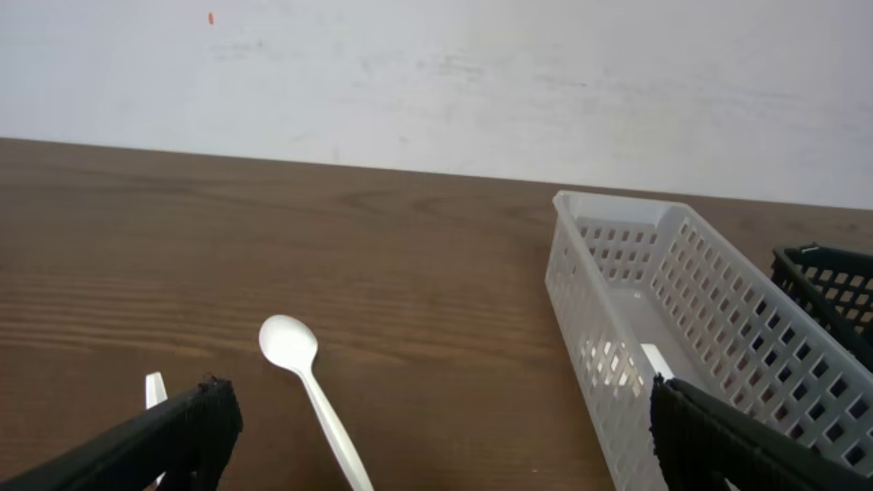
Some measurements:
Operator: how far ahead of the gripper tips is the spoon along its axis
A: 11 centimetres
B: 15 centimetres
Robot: B
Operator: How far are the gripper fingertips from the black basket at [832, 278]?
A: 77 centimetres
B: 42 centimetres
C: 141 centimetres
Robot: B
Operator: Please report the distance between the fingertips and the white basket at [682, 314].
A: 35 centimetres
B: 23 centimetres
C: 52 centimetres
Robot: A
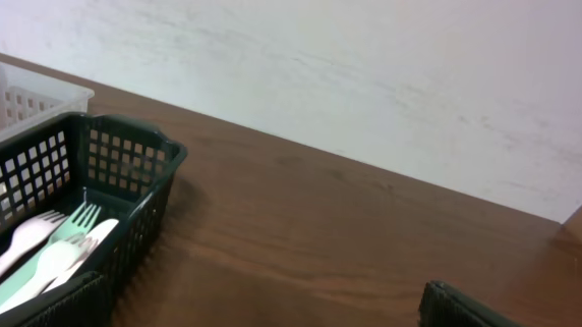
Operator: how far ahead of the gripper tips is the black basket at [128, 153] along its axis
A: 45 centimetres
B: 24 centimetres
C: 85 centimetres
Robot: B
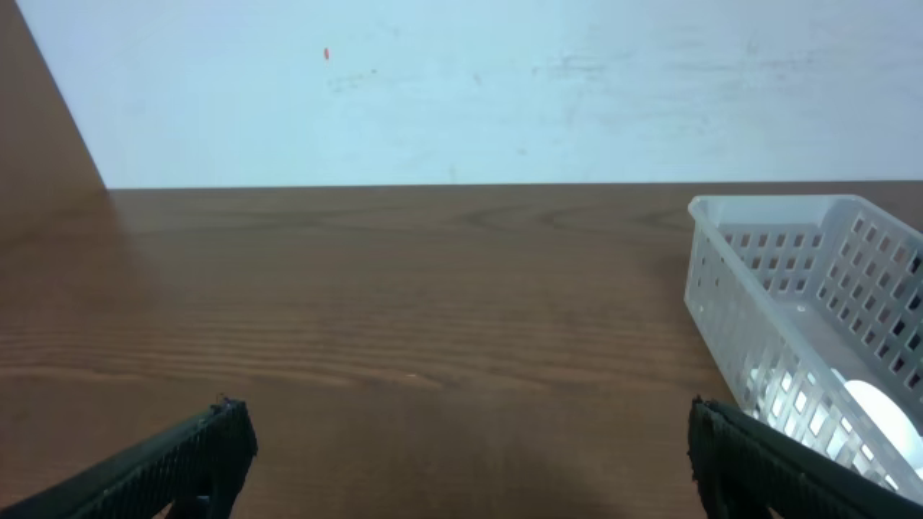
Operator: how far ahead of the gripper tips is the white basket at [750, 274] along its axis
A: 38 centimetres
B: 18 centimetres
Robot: B
